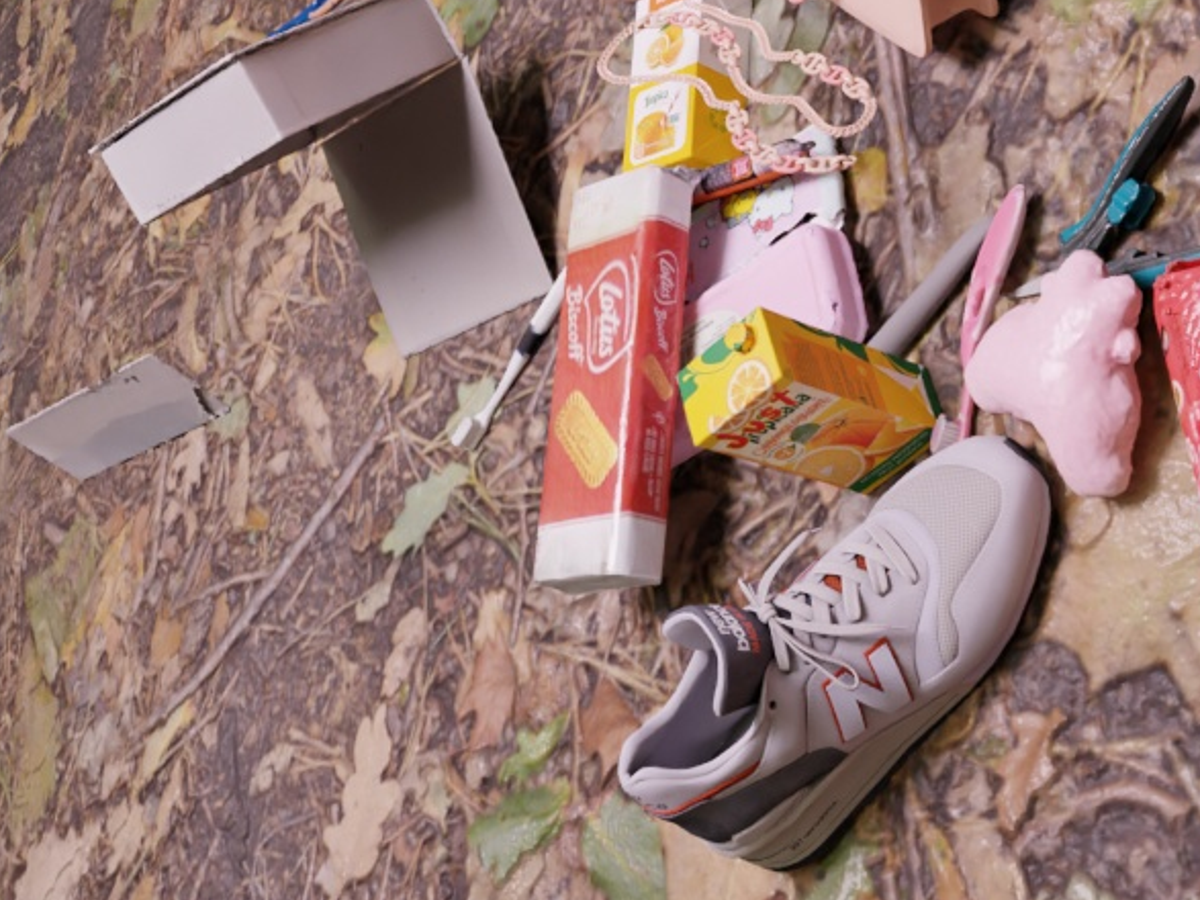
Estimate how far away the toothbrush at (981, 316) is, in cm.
88.4
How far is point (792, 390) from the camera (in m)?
0.86
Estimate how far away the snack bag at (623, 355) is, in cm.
99.5
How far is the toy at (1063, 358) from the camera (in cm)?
81.4
